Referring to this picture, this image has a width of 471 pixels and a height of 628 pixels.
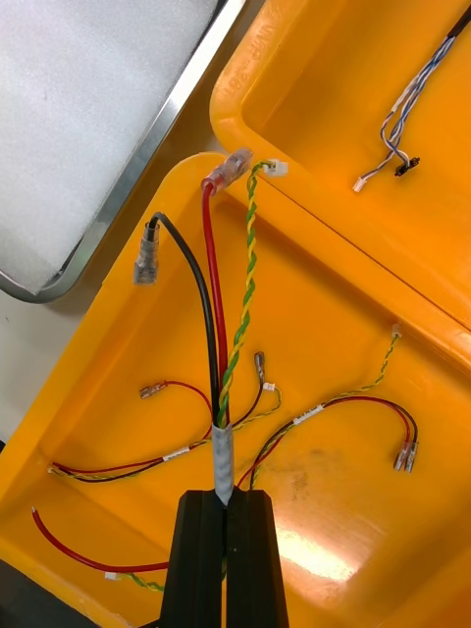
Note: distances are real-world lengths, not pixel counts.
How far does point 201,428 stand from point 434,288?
0.618 ft

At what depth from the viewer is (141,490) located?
31.6 centimetres

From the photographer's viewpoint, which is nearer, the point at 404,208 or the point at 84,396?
the point at 404,208

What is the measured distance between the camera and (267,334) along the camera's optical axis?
27.1 cm

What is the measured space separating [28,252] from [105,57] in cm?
13.7

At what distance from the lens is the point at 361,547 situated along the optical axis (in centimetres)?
30.2

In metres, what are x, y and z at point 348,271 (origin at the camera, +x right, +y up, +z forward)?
(0.061, 0.021, 0.193)

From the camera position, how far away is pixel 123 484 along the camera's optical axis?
317mm

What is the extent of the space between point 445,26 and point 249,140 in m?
0.142

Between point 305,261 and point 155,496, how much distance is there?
22.3cm

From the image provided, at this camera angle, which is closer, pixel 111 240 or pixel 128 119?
pixel 128 119

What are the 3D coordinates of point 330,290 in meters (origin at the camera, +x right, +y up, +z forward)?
(0.069, 0.015, 0.259)

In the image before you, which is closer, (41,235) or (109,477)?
(41,235)

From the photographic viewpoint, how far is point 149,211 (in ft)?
0.645

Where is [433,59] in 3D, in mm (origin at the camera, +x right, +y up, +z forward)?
(116, 144, 216)

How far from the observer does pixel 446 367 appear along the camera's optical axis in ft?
0.856

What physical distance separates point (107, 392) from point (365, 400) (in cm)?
19.2

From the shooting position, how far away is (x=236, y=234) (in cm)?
25.9

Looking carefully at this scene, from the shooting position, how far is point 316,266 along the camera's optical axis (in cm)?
25.7

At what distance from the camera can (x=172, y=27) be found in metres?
0.232

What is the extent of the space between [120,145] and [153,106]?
0.032m
